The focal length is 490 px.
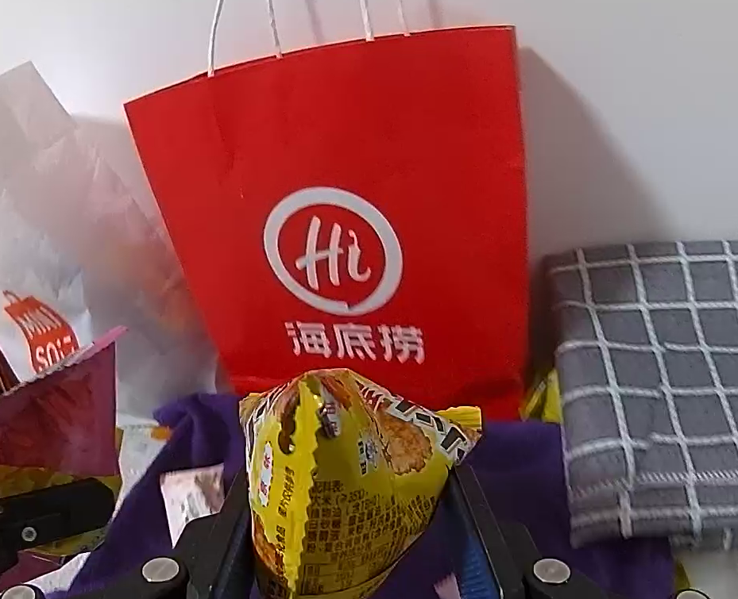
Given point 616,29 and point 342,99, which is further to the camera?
point 616,29

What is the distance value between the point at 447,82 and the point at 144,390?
0.328 meters

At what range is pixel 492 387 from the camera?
0.317 m

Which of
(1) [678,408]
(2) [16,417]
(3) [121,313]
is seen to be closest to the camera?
(2) [16,417]

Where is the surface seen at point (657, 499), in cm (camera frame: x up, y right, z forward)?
(-10.3, 15.8, 21.6)

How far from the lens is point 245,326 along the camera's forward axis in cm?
34.3

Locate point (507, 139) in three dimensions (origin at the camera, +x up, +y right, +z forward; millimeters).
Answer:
(82, 69, 231)

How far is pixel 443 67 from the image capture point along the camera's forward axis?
0.715 ft

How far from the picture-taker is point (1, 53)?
37.2 centimetres

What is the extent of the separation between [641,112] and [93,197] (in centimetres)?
41.1

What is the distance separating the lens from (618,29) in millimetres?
275

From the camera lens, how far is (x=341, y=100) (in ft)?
0.777

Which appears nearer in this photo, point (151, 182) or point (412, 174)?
point (412, 174)

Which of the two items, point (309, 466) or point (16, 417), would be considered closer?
point (309, 466)

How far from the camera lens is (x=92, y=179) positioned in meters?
0.325

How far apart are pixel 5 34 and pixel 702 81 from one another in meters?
0.645

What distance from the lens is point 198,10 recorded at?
32.8 cm

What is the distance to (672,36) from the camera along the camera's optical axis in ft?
0.866

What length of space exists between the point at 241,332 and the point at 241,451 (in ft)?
0.316

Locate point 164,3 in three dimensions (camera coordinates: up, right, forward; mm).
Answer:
(252, -165, 328)

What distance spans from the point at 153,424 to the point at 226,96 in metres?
0.305

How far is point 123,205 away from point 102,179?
28 mm

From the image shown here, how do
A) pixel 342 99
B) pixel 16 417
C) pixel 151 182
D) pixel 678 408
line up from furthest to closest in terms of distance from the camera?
pixel 151 182, pixel 678 408, pixel 342 99, pixel 16 417
